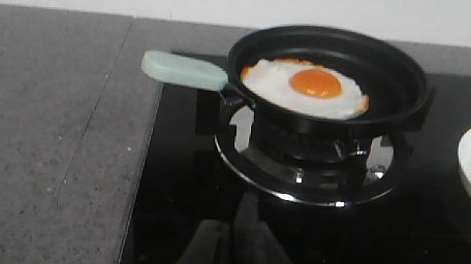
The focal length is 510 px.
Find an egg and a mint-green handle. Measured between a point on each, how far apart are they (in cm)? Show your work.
Egg: pixel (307, 88), depth ≈ 41.4 cm
Mint-green handle: pixel (167, 67), depth ≈ 33.4 cm
Offset in the image plane ≈ 10.3 cm
Depth offset = 41.4 - 33.4 = 8.0 cm
Distance = √(offset in the image plane² + depth offset²) = √(10.3² + 8.0²) = 13.0 cm
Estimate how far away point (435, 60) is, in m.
0.66
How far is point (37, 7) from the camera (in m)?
0.67
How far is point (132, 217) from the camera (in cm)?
38.0
